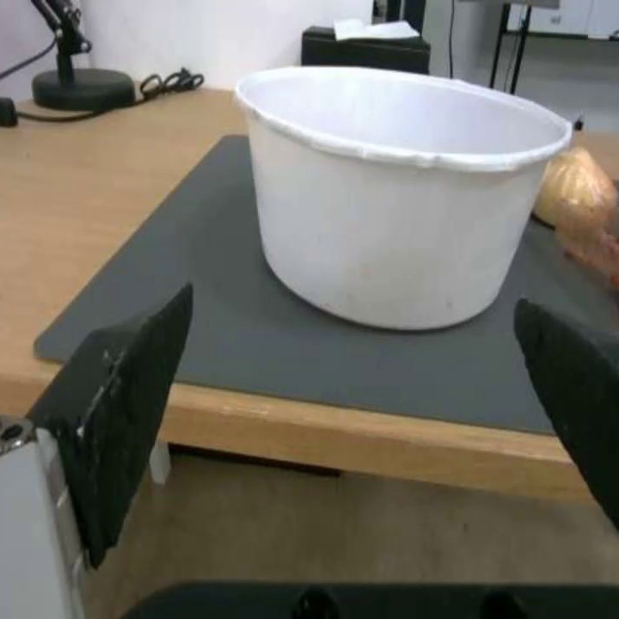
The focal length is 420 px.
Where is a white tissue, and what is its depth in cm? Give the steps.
Pixel: (346, 28)
Endpoints: (334, 29), (414, 29)
Span in pixels = 414 - 334 = 80 px
Actual span ≈ 12.7 cm
Distance from the camera = focal length × actual span / span in pixels = 420 × 12.7 / 80 = 66.7 cm
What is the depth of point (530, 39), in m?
2.566
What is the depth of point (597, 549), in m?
1.055
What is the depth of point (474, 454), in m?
0.213
